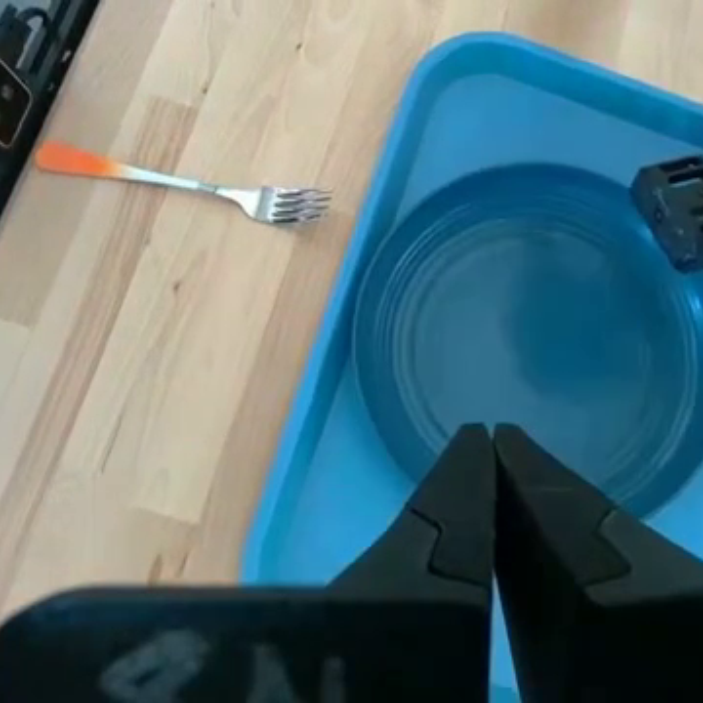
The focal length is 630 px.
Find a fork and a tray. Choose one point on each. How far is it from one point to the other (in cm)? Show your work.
Fork: at (276, 206), depth ≈ 43.1 cm
Tray: at (498, 90), depth ≈ 47.1 cm
Difference across the image ≈ 18.4 cm
Depth difference = 47.1 - 43.1 = 4.0 cm
Straight-line distance = √(difference across the image² + depth difference²) = √(18.4² + 4.0²) = 18.8 cm
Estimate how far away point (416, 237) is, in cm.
41.9
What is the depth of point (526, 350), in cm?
43.3
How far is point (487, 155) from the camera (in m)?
0.461
